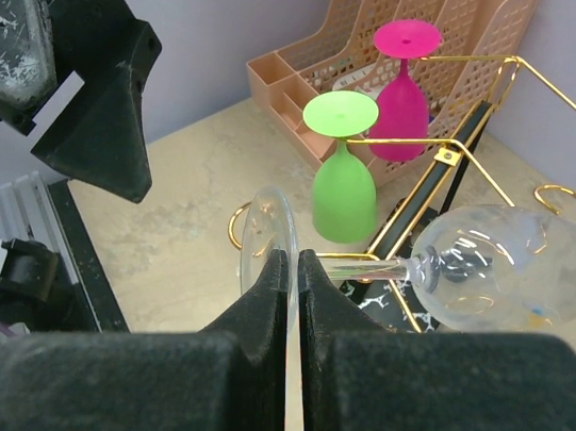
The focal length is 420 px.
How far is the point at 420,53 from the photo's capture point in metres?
0.46

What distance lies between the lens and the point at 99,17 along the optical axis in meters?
0.23

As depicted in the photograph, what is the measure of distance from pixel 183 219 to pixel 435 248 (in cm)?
55.9

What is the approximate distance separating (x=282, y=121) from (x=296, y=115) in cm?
2.8

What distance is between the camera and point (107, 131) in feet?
0.68

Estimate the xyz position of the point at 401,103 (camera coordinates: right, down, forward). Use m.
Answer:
(0.145, -0.142, 0.526)

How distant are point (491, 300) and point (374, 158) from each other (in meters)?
0.47

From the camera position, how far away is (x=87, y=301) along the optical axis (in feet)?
2.06

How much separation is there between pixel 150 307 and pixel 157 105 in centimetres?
39.4

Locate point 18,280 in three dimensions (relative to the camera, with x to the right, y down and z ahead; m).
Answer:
(-0.315, 0.076, 0.491)

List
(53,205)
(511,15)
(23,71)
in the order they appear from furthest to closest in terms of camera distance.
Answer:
1. (53,205)
2. (511,15)
3. (23,71)

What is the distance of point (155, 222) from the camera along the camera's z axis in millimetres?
702

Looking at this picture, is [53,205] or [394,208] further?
[53,205]

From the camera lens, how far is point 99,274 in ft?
2.15

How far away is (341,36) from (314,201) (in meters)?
0.50

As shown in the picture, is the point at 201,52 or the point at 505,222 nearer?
the point at 505,222

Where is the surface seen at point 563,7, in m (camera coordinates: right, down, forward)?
(0.382, -0.287, 0.561)

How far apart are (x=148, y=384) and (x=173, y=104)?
0.85m

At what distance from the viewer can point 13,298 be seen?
1.622ft

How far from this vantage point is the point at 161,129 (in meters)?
0.84

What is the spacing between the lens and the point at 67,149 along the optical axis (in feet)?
0.68

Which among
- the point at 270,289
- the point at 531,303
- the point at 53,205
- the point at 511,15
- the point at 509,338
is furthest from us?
the point at 53,205

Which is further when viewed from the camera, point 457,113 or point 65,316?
point 457,113
